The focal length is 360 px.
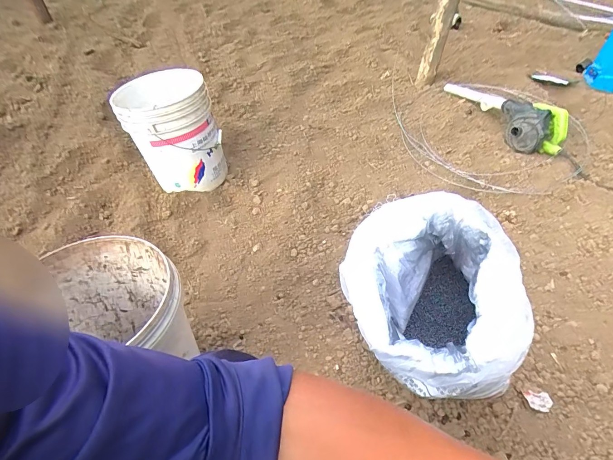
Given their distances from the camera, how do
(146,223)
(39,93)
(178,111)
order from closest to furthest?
1. (178,111)
2. (146,223)
3. (39,93)

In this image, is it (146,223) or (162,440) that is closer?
(162,440)

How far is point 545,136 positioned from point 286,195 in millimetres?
1073

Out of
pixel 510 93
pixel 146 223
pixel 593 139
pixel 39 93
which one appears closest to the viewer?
pixel 146 223

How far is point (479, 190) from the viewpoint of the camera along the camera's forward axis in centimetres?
138.3

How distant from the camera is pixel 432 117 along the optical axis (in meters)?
1.751

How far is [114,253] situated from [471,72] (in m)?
2.240

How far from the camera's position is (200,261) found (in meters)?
1.190

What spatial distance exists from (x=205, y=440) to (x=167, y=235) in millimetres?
1143

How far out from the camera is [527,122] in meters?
1.446

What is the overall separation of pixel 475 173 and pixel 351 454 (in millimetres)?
1382

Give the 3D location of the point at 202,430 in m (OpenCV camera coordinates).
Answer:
(-0.067, 0.128, 0.228)

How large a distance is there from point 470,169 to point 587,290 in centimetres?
60.3

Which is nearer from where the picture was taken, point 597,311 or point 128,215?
point 597,311

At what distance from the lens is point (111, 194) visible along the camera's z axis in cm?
146.5

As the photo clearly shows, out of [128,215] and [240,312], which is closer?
[240,312]

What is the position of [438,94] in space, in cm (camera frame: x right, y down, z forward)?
(68.9, -70.8, 186.1)

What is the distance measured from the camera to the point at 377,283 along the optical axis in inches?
21.89

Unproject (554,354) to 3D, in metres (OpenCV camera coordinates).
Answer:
(0.628, 0.314, 0.900)

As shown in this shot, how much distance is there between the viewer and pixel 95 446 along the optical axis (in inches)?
7.55

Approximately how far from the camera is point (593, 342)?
0.927 m

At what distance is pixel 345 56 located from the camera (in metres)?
2.459

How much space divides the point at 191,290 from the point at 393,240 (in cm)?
73.9
